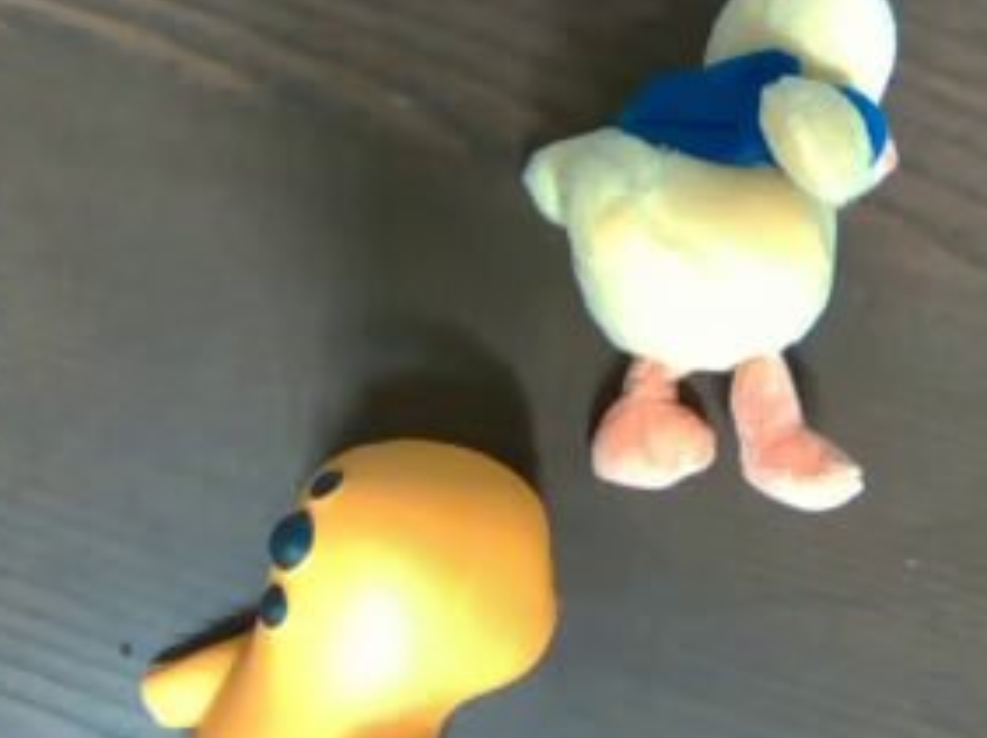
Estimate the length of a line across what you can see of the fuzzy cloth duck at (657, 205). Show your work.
Actual size ≈ 8.1 cm
Edges: (531, 192), (834, 225)
Apparent size = sqrt((834 - 531)^2 + (225 - 192)^2) = 305 px
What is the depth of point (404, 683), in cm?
24.3
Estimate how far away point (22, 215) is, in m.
0.315
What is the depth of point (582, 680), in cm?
30.5
